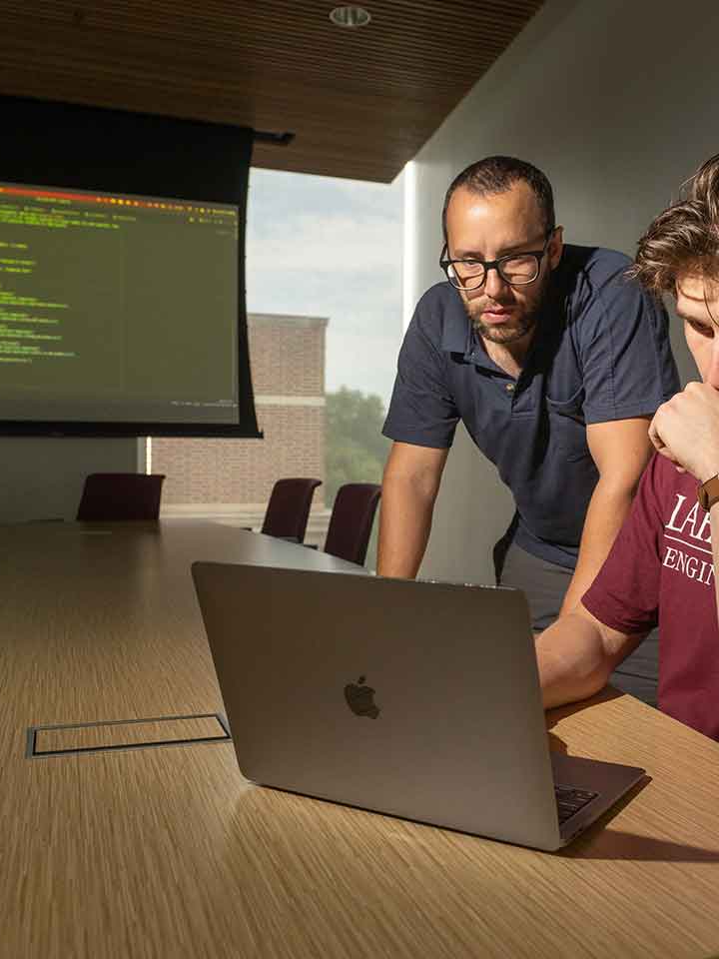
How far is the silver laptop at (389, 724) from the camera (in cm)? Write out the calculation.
Opposite edges: (215, 676), (643, 770)
Physical size ≈ 37.5 cm
Apparent size = √((643 − 215)² + (770 − 676)²) = 438 px
Focal length ≈ 950 px
Distance from the camera = focal length × physical size ÷ apparent size = 950 × 37.5 ÷ 438 = 81.3 cm
